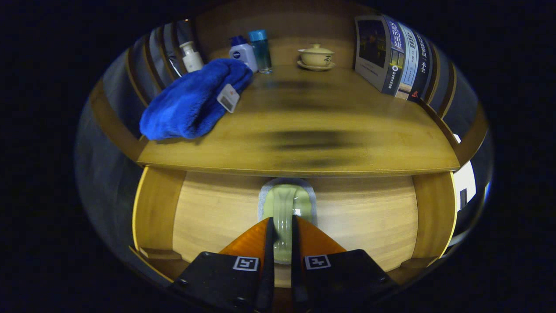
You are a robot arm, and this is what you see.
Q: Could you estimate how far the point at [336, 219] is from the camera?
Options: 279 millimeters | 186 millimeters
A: 186 millimeters
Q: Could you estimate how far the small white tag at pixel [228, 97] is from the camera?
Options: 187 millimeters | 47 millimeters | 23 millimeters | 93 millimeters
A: 187 millimeters
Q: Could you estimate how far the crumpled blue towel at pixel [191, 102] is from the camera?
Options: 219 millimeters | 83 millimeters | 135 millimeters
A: 135 millimeters
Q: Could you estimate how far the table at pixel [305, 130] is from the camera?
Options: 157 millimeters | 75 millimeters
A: 157 millimeters
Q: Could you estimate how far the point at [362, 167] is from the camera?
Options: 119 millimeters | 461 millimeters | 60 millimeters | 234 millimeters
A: 119 millimeters
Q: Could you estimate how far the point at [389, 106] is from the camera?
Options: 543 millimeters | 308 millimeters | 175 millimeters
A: 175 millimeters
